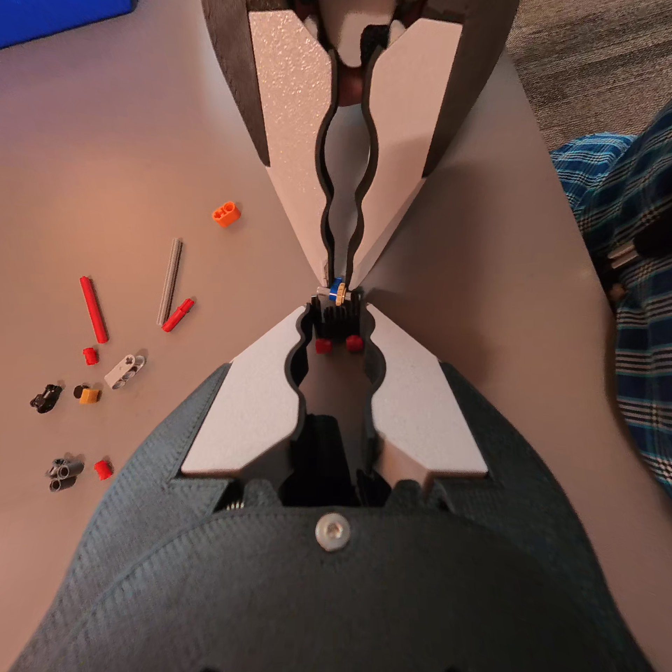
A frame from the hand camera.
The camera sees pixel (x=441, y=278) at a depth of 15.1 centimeters.
Between pixel (x=95, y=439) and pixel (x=176, y=394), the distance is 5.5 centimeters.
From the viewpoint of this photo, pixel (x=530, y=146) is 15.6 centimeters away.
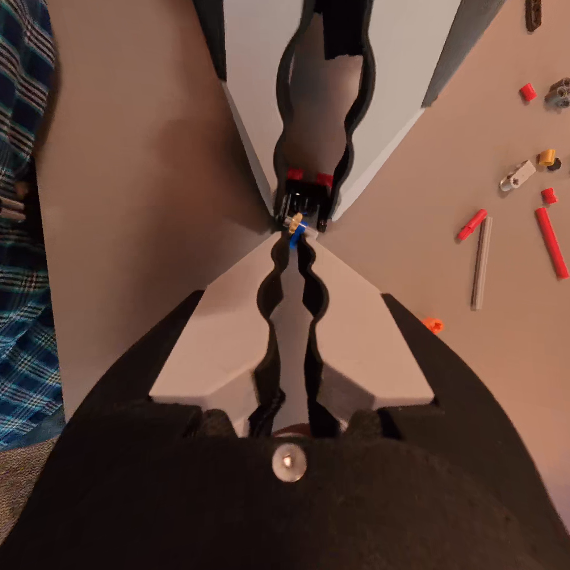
The camera sees pixel (x=408, y=393) at a depth of 6.6 centimeters.
Between pixel (x=550, y=233) and pixel (x=404, y=216), the distance is 9.6 centimeters.
From the viewpoint of this photo, pixel (x=550, y=233) is 17.2 centimeters away.
